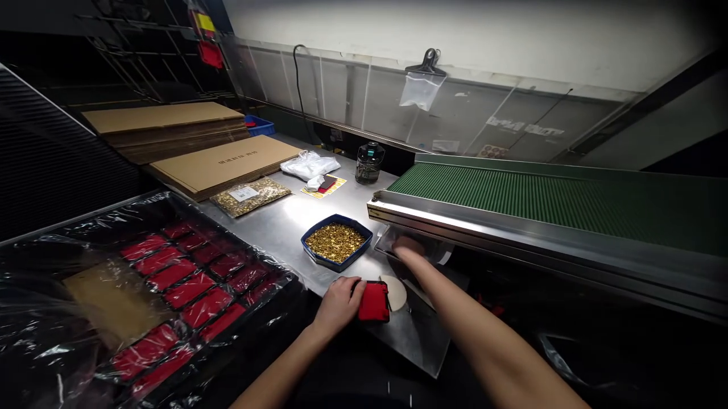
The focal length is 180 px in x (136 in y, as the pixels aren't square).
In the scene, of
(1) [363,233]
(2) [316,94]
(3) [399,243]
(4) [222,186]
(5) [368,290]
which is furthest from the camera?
(2) [316,94]

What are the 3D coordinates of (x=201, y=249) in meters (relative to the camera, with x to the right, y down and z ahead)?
(-0.481, 0.181, 0.531)

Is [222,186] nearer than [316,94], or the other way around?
[222,186]

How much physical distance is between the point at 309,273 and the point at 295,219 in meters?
0.23

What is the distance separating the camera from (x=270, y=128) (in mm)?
1085

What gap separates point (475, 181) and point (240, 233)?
77.1cm

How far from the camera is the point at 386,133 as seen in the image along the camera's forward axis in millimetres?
730

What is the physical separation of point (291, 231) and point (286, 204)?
6.49 inches

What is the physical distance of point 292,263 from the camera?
484mm

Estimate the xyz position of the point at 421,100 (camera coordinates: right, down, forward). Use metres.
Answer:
(0.192, -0.438, 0.561)

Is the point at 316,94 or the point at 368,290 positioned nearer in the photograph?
the point at 368,290

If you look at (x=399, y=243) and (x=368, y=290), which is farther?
(x=399, y=243)

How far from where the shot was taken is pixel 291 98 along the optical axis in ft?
2.76

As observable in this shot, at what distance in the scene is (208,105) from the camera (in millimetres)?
887

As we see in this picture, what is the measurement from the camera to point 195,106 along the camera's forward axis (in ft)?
2.85

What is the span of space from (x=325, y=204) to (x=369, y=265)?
325 mm

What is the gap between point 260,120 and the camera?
3.660ft

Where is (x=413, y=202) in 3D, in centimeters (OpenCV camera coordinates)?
(13.3, -0.6, 44.4)

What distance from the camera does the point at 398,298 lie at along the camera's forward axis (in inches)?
17.26

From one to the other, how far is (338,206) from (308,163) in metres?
0.33

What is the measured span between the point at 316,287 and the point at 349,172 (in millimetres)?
623

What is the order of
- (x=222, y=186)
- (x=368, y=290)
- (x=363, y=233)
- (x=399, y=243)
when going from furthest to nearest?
(x=222, y=186) → (x=363, y=233) → (x=399, y=243) → (x=368, y=290)

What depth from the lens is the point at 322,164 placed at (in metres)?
0.81
